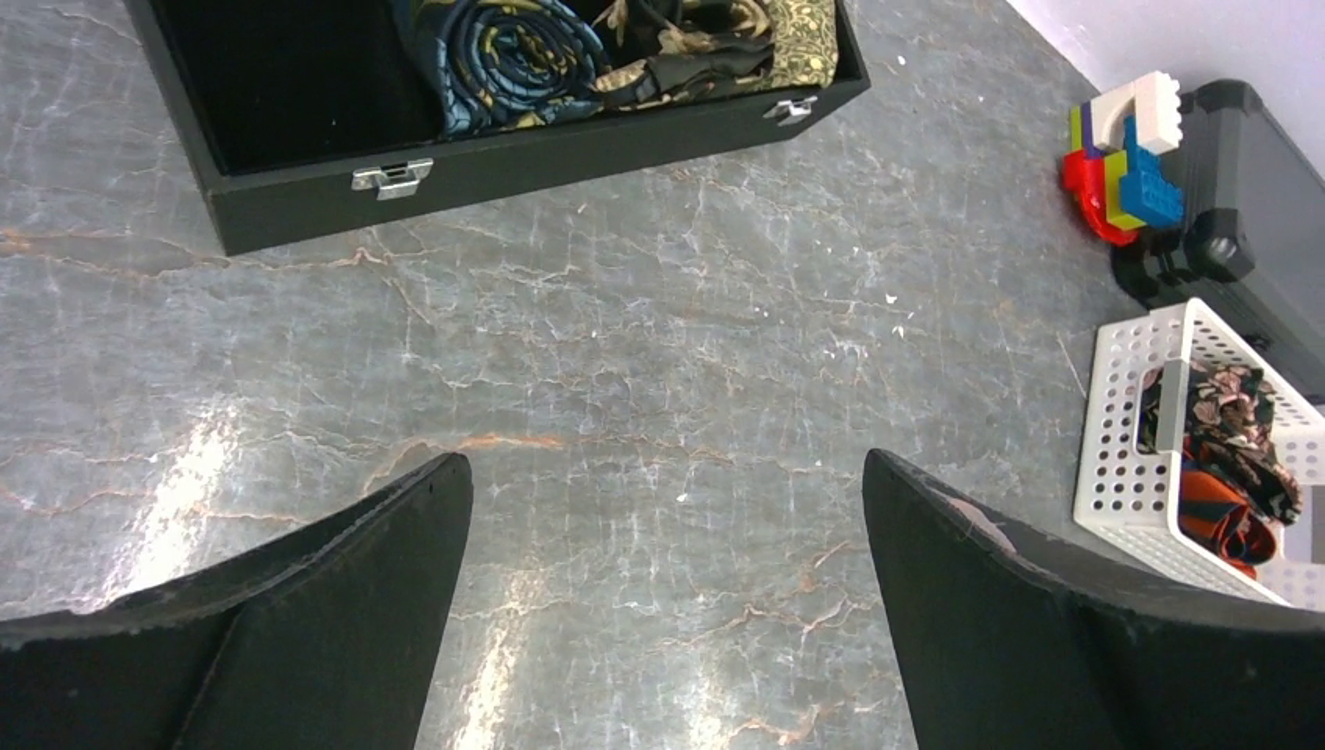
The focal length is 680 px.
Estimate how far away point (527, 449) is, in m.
0.351
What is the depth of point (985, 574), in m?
0.089
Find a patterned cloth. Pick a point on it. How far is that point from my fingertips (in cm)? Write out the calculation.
Where the fingertips would meet: at (664, 461), depth ≈ 14.9 cm
Patterned cloth: at (508, 55), depth ≈ 28.1 cm
Ahead = object depth − fingertip depth = 28.1 − 14.9 = 13.2 cm
Right of the fingertips ≈ -6.7 cm
Down from the fingertips ≈ -15.3 cm
Total distance = √(ahead² + right² + down²) = √(13.2² + (-6.7)² + (-15.3)²) = 21.3 cm
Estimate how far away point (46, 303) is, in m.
0.263
